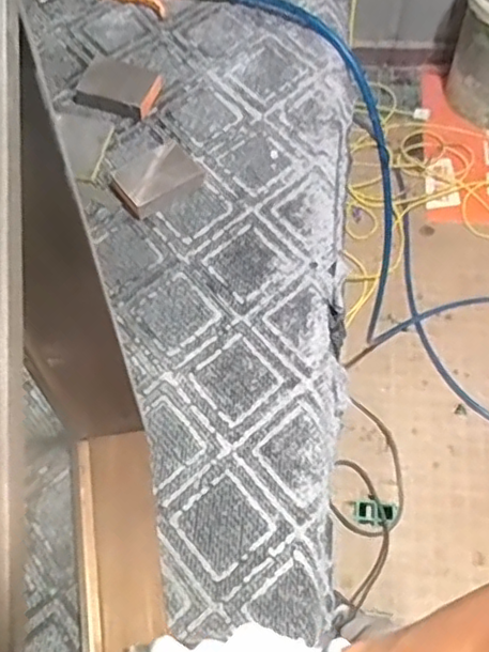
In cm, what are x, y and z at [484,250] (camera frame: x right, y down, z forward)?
(62.6, -19.3, 177.0)

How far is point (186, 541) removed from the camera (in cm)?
62.8

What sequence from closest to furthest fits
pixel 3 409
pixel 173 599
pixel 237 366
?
1. pixel 3 409
2. pixel 173 599
3. pixel 237 366

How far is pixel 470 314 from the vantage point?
1658mm

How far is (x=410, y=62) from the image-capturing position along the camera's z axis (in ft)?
6.871

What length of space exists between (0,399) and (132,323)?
0.600m

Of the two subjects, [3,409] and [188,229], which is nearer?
[3,409]

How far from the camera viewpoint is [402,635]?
15.52 inches

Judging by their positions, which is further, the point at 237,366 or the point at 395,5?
the point at 395,5

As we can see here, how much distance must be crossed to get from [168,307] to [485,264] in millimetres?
1215

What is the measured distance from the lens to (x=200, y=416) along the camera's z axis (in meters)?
0.699

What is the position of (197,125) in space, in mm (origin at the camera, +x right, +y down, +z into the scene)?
(-66, -274, 917)

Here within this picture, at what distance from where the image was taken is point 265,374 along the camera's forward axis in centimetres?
72.5

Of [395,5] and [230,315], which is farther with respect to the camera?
[395,5]

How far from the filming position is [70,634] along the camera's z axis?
0.582m

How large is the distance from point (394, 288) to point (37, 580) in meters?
1.298

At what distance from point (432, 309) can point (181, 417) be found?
113.0 cm

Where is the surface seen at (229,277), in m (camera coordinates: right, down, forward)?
(-0.019, -0.058, 0.793)

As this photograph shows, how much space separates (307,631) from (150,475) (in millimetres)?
219

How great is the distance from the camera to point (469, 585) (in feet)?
4.439

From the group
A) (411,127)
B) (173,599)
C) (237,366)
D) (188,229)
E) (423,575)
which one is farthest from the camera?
(411,127)

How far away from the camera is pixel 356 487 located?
4.747 feet

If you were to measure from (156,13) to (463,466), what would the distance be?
1.112 m
